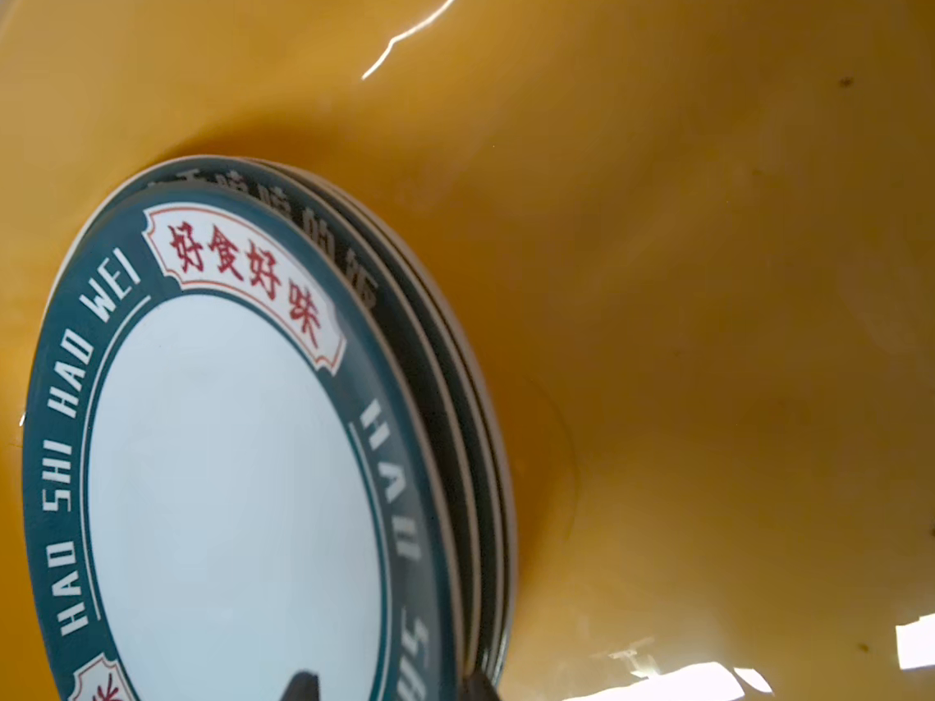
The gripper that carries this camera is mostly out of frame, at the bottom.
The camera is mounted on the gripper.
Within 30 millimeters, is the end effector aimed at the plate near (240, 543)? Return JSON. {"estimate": false}
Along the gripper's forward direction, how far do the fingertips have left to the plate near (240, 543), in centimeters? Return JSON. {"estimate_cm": 5.4}
